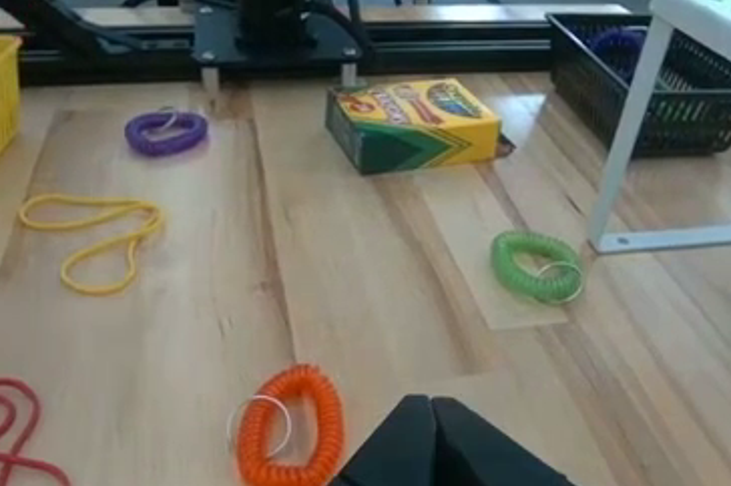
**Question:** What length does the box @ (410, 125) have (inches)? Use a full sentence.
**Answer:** The estimate for the length of the box @ (410, 125) is 4.2 inches.

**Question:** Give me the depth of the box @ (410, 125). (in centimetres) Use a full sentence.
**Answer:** From where the picture was taken, the box @ (410, 125) is about 40.7 centimetres away.

